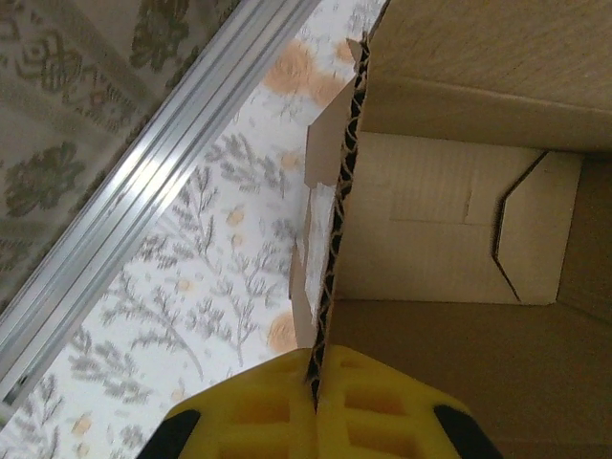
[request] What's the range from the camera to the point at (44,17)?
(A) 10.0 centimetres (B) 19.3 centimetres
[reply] (B)
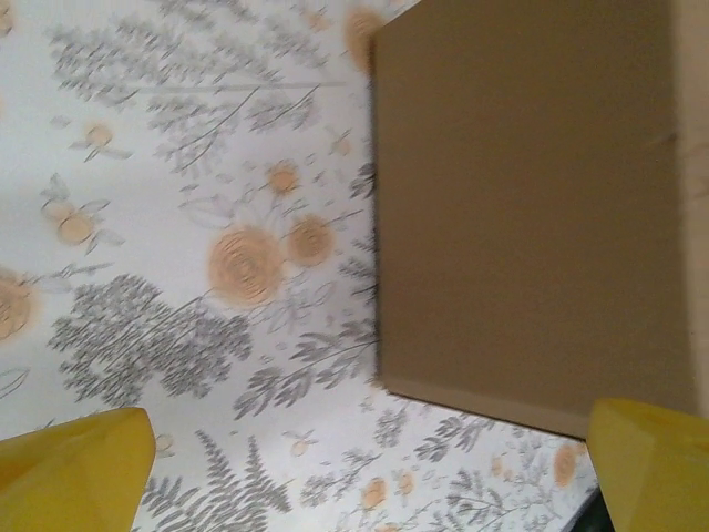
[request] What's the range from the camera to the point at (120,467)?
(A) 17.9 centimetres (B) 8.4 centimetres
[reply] (B)
